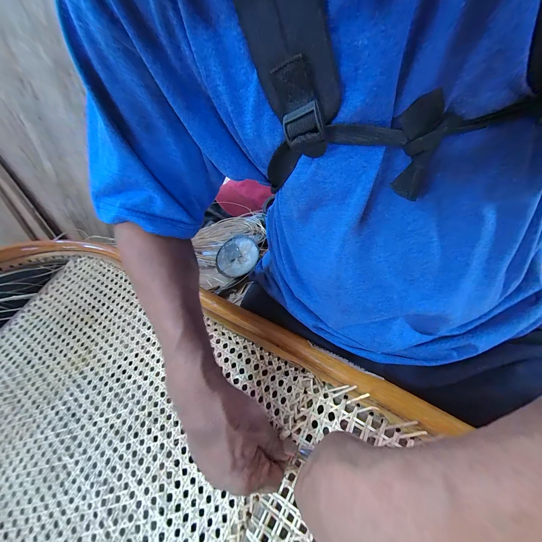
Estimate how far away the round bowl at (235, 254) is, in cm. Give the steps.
Endpoints: (216, 257), (259, 257)
True size ≈ 9.4 cm
Size in the image = 259 − 216 = 43 px
Focal length ≈ 230 px
Distance from the camera = focal length × true size ÷ size in the image = 230 × 9.4 ÷ 43 = 50.3 cm
